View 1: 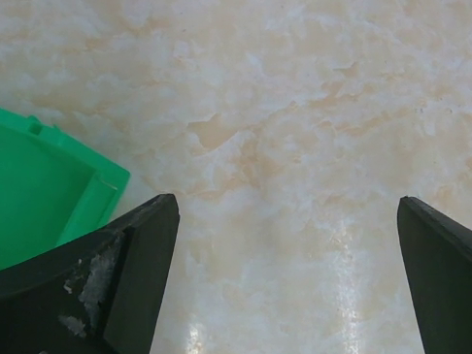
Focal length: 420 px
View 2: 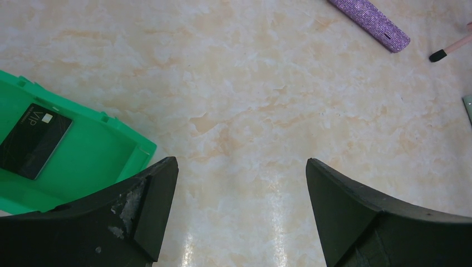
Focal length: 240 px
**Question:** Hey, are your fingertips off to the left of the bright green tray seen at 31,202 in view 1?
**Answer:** no

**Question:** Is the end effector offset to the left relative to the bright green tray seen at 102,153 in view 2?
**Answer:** no

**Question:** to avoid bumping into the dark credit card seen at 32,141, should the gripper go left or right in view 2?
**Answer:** right

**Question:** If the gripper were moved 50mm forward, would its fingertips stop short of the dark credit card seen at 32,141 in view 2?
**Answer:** yes

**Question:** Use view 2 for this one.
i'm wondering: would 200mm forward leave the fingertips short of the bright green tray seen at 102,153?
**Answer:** no

